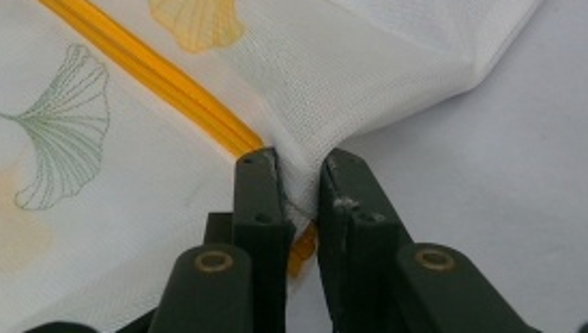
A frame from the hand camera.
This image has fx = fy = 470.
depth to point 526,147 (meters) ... 0.126
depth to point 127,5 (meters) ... 0.156
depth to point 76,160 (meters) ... 0.148
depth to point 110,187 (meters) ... 0.144
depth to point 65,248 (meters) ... 0.141
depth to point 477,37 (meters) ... 0.126
